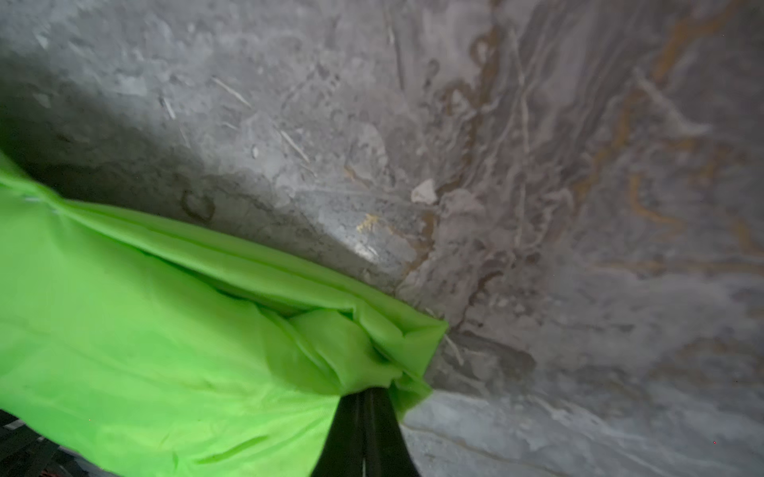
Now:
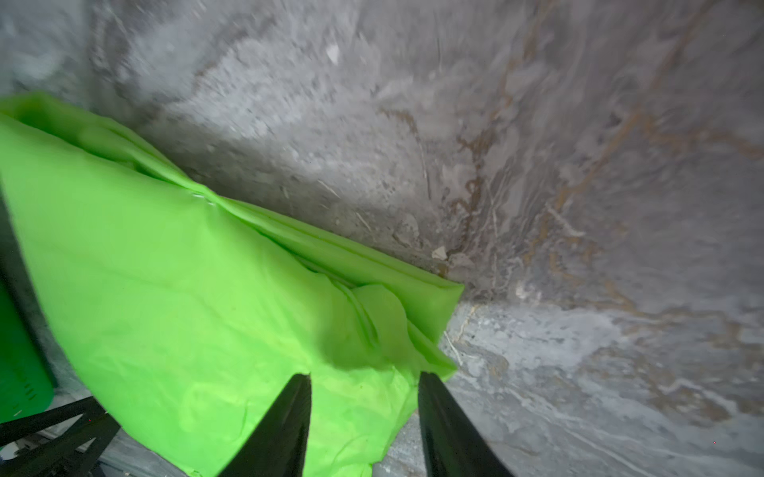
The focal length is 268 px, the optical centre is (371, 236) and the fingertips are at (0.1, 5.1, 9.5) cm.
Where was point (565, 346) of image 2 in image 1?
[634, 337]
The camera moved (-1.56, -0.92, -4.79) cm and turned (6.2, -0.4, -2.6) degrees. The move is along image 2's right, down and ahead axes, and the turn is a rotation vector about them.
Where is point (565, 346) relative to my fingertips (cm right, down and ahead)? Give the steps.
Match in image 1: (634, 337)
Lens distortion: small
Without the rotation = (634, 337) rotated by (-6.2, 0.4, 2.6) degrees = (646, 385)
Parallax in x = 646 - 565 = 81 px
Pixels from centre = 646 - 371 = 275 px
Depth = (focal length · move right - pixels from centre · move ahead) / parallax = (268 · (-1.56) - 275 · (-4.79)) / 81 = (-418.08 - (-1317.25)) / 81 = 899.17 / 81 = 11.1 cm
Right of the camera ≈ 8.1 cm
Down from the camera ≈ 4.3 cm
Offset = (right, down, depth) - fingertips = (8.1, 4.3, 11.1) - (0.1, 5.1, 9.5) = (8.0, -0.8, 1.6) cm
Between the fingers? no
